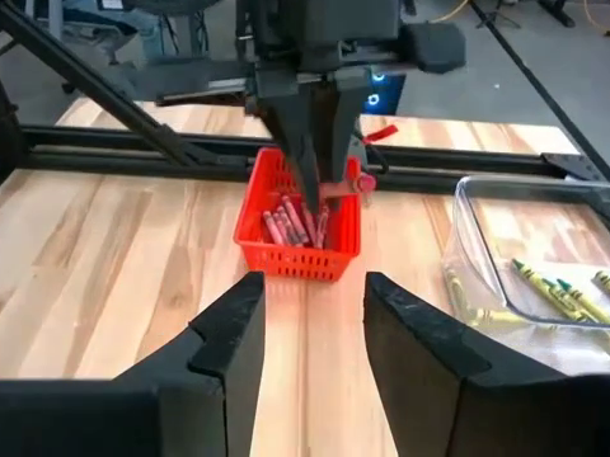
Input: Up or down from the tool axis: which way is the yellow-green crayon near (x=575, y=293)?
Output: Down.
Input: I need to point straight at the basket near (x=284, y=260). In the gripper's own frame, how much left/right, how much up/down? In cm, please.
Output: Left: 0.9 centimeters, down: 10.9 centimeters.
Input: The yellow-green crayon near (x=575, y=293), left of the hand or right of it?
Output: Right.
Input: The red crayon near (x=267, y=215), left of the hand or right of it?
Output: Left.
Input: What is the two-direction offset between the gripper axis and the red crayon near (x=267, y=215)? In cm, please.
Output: Left: 2.7 centimeters, down: 9.1 centimeters.
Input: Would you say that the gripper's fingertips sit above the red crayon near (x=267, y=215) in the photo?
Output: No.
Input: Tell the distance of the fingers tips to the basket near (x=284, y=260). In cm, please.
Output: 27.6 centimeters.
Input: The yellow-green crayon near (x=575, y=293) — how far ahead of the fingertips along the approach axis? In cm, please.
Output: 24.8 centimeters.
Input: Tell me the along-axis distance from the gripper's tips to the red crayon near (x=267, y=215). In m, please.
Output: 0.330 meters.
